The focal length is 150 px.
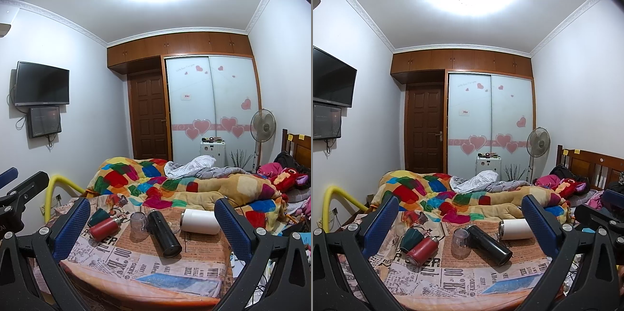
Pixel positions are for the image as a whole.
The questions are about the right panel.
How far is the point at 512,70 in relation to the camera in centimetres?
219.4

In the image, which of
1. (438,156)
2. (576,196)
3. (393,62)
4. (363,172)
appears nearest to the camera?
(576,196)

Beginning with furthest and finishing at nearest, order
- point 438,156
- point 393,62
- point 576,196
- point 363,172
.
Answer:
point 438,156
point 393,62
point 363,172
point 576,196

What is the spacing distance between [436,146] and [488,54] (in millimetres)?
2042

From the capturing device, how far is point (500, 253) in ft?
1.233

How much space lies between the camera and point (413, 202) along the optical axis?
83.8cm

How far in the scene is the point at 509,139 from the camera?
2389mm

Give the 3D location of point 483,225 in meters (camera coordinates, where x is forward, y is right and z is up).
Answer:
(0.711, 0.079, -0.363)

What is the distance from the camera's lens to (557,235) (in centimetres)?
6.4

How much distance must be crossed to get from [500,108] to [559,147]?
1.151 m

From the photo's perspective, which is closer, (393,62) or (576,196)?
(576,196)

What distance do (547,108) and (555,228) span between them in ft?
7.608

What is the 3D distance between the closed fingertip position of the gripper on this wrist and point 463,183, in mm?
1164

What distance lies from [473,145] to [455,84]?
41.41 inches

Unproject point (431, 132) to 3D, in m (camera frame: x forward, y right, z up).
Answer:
(2.885, -0.733, 0.462)

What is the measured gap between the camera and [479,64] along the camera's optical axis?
84.37 inches

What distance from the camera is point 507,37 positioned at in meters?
1.704

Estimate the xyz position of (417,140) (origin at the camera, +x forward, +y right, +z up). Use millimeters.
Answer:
(2894, -1037, 308)

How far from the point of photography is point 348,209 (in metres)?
1.128

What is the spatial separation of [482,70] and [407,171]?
1986 mm

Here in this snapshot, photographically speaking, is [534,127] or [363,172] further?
[534,127]

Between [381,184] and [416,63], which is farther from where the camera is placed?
[416,63]

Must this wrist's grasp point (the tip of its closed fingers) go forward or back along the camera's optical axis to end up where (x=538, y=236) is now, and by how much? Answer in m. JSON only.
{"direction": "back", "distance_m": 0.051}

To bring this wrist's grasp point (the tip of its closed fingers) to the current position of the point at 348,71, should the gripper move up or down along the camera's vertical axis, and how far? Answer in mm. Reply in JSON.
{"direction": "up", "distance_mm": 886}

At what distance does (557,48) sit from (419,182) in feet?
7.716

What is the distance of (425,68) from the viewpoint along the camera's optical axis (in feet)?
6.861

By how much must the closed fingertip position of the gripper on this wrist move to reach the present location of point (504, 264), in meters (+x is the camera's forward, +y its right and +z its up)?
(0.244, 0.131, -0.325)
